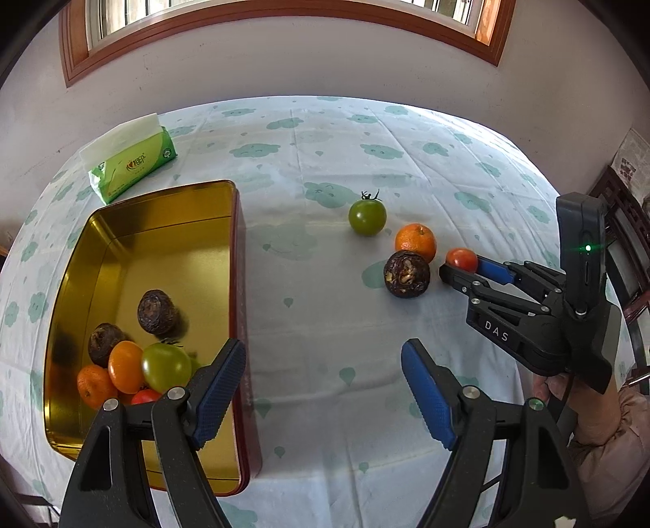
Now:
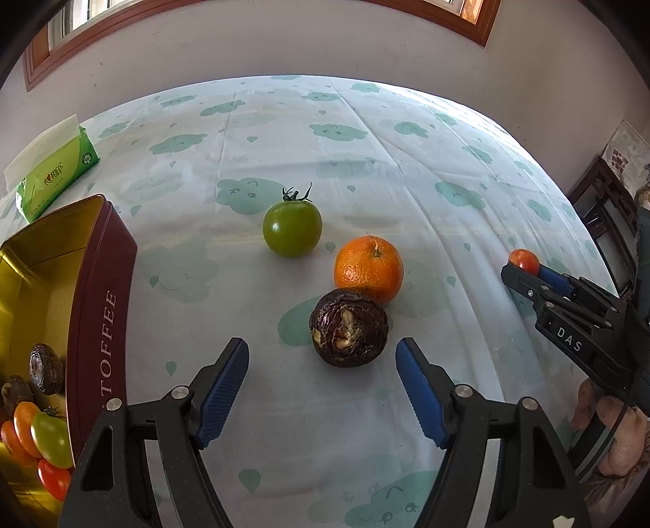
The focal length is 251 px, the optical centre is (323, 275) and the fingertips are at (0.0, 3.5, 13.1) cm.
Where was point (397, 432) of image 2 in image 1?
[438, 345]
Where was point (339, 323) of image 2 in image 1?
[402, 267]
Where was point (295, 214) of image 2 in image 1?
[371, 208]
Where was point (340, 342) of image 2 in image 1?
[403, 278]
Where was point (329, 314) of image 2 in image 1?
[397, 262]
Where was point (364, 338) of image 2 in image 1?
[417, 276]
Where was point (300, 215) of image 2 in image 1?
[375, 208]
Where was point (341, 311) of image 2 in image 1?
[404, 260]
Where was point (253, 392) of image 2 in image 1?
[348, 316]
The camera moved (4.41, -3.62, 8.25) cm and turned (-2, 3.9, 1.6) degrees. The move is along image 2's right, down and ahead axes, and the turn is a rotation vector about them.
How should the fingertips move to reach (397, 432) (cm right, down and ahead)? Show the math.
In image 1: (438, 345)
Lens distortion: too large to triangulate
Depth by eye ≈ 11.3 cm
Right of the camera ≈ 4.0 cm
Down from the camera ≈ 8.6 cm
Offset = (right, down, depth) − fingertips = (4.0, 8.6, 11.3) − (0.0, 3.5, 13.1) = (4.0, 5.1, -1.8) cm
Would closing now pinch that exact spot? no
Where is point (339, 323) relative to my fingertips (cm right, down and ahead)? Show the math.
In image 1: (402, 267)
Lens distortion: small
Without the rotation = (402, 267) rotated by (2, -3.9, -1.6) degrees = (383, 257)
Parallax in y = 257 − 323 = -66 px
Pixels from centre = 257 − 275 = -18 px
Depth = (focal length × move down − pixels from centre × move ahead) ÷ parallax = (251 × (-3.62) − (-18) × 8.25) ÷ (-66) = (-908.62 − (-148.5)) ÷ (-66) = -760.12 ÷ (-66) = 11.5 cm
Right of the camera = (x − centre x) × depth ÷ focal length = (339 − 323) × 11.5 ÷ 251 = 0.7 cm
Down from the camera = (y − centre y) × depth ÷ focal length = (323 − 275) × 11.5 ÷ 251 = 2.2 cm
Offset = (right, down, depth) − fingertips = (0.7, 2.2, 11.5) − (0.0, 3.5, 13.1) = (0.7, -1.3, -1.6) cm
Would closing now pinch that exact spot? maybe
